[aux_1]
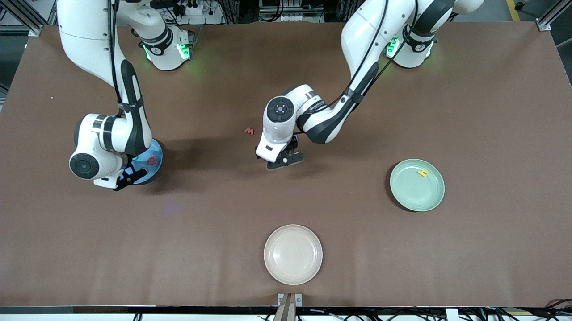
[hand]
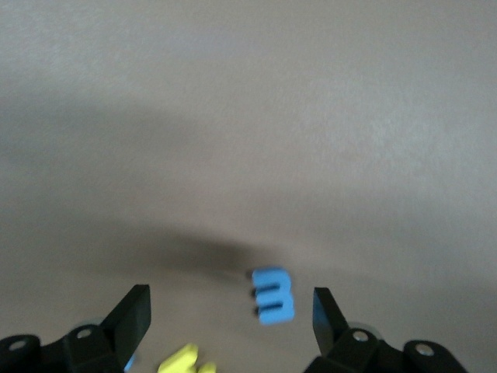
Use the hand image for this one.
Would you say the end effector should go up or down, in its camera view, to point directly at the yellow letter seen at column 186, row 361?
down
